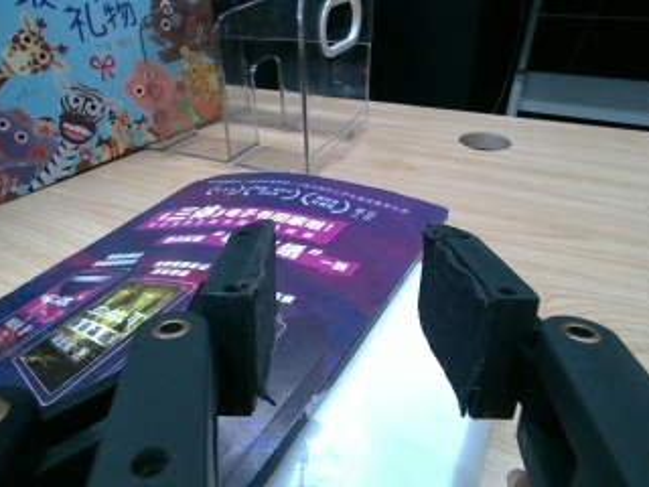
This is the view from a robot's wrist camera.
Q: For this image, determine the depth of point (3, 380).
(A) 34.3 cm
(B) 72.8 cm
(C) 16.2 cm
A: C
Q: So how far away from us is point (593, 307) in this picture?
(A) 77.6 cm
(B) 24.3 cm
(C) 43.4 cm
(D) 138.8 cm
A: B
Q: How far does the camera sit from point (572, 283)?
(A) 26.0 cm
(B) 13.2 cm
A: A
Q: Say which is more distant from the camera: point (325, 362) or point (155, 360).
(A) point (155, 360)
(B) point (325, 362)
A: B
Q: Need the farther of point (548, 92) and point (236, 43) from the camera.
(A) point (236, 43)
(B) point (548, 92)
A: B
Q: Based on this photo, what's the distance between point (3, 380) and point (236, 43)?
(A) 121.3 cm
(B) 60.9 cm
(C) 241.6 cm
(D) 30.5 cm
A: D
